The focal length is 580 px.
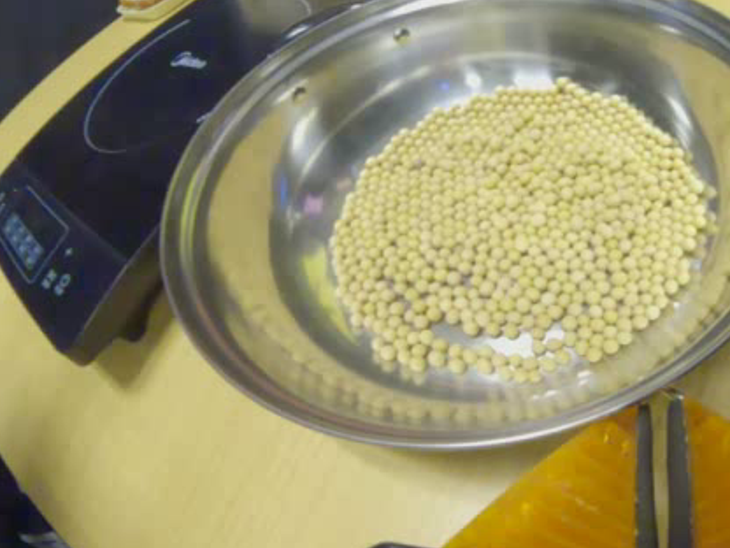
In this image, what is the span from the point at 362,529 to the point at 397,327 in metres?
0.095

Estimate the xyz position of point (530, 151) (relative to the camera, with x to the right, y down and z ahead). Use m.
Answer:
(0.076, -0.065, 0.249)

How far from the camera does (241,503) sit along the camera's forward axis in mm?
236

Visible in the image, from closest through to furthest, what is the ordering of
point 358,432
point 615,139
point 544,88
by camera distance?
point 358,432 → point 615,139 → point 544,88

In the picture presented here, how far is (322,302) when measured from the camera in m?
0.248

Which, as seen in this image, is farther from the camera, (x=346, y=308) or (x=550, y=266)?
(x=346, y=308)

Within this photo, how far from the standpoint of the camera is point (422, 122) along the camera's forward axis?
285 mm

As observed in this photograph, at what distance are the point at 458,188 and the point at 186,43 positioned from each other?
0.307 meters

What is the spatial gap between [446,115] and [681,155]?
0.124 meters

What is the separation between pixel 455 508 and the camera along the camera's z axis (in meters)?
0.199

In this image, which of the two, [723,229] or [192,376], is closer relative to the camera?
[723,229]

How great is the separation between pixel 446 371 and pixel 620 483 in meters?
0.110

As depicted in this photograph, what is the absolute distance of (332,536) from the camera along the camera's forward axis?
0.694ft

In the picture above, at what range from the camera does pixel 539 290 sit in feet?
0.704

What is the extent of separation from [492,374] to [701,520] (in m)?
0.121

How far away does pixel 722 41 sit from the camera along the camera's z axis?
184mm

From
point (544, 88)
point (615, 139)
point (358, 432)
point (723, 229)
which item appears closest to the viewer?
point (358, 432)

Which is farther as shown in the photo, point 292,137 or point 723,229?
point 292,137

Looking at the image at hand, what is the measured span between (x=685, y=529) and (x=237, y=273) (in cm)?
20.2

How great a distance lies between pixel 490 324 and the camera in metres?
0.216

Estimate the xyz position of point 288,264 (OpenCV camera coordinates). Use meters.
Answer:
(-0.036, -0.004, 0.259)

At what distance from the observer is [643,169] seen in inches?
8.69

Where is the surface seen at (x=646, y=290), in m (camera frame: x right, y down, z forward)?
(0.105, 0.009, 0.194)
